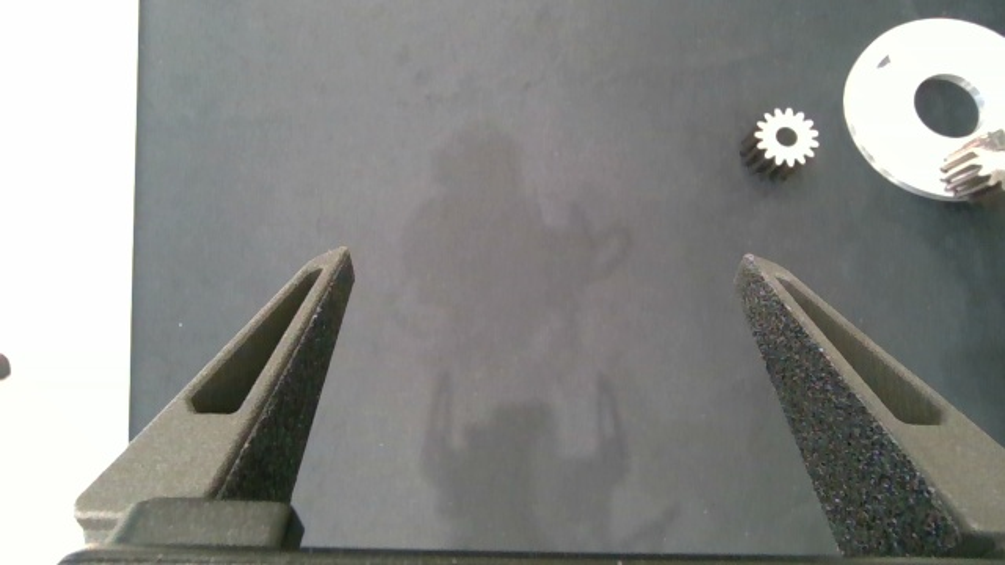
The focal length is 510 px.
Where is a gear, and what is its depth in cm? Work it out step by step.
Pixel: (779, 143)
Endpoints: (758, 171), (804, 116)
Apparent size = √((804 − 758)² + (171 − 116)²) = 72 px
Physical size ≈ 4.6 cm
Depth = focal length × physical size / apparent size = 510 × 4.6 / 72 = 32.6 cm
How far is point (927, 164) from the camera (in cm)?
35.6
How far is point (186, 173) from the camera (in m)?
0.368
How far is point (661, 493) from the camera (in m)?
0.324
